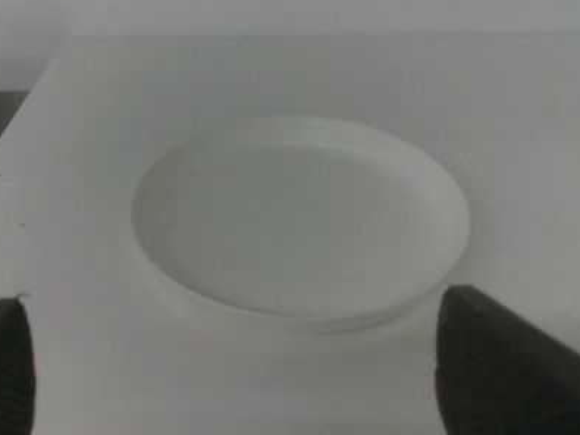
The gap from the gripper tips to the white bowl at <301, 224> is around 10.5 in.
